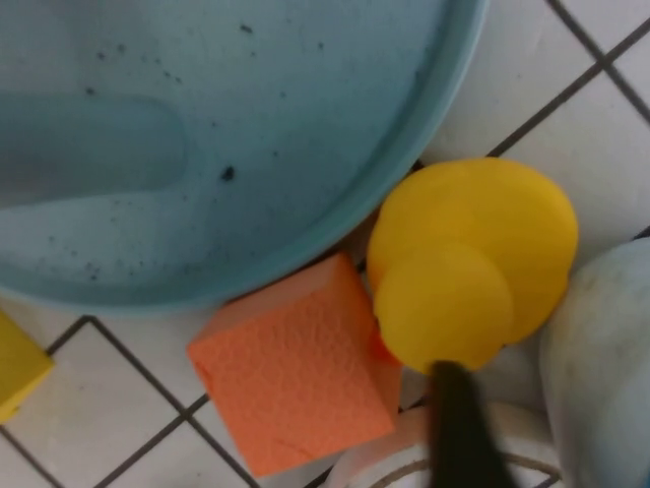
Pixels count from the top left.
Taking the orange block at pixel column 295, row 378 as the closer one, how much farther is point column 342, row 245 in centimeters? 3.0
Any idea how far point column 553, row 310 is from the orange block at pixel column 295, row 378 in centimeters? 6.3
In this picture, how far from the camera is point column 472, row 206 in centimeters? 13.9
What is the distance between the camera and point column 548, row 458 in centimeters? 15.6
what is distance of point column 205, row 265 to the camera
Give it in centimeters. 17.5
How far away from the viewer does point column 628, row 229 sit in centimeters? 16.1
